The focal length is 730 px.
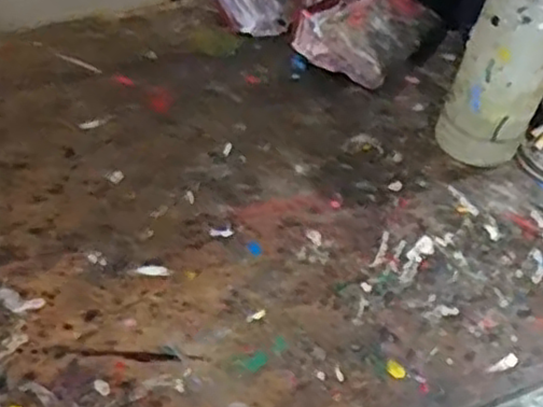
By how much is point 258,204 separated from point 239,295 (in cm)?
11.3

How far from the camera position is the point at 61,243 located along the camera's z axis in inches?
24.80

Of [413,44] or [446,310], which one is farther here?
[413,44]

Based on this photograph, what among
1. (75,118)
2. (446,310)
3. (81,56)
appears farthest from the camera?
(81,56)

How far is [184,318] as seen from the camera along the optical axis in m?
0.596

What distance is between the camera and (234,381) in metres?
0.559

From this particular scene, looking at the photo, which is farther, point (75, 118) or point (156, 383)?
point (75, 118)

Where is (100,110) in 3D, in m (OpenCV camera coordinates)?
(-0.176, -0.096, 0.740)

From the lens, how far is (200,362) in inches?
22.27

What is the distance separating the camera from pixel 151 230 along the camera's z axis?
644mm

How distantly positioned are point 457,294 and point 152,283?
0.859ft

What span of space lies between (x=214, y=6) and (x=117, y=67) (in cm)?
14.3

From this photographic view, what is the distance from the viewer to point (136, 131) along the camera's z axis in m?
0.719

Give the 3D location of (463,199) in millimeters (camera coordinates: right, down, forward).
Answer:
(183, -4, 730)

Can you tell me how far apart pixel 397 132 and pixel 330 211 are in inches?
5.15

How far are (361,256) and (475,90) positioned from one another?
0.196 meters

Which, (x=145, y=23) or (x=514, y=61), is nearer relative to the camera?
(x=514, y=61)

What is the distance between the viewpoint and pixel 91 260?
2.035 ft

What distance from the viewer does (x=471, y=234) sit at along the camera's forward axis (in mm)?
703

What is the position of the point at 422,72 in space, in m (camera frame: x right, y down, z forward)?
(0.174, -0.152, 0.877)

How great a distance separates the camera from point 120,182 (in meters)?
0.673

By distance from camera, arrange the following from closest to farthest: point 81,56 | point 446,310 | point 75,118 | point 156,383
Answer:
point 156,383 → point 446,310 → point 75,118 → point 81,56

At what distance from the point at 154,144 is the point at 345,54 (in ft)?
0.733
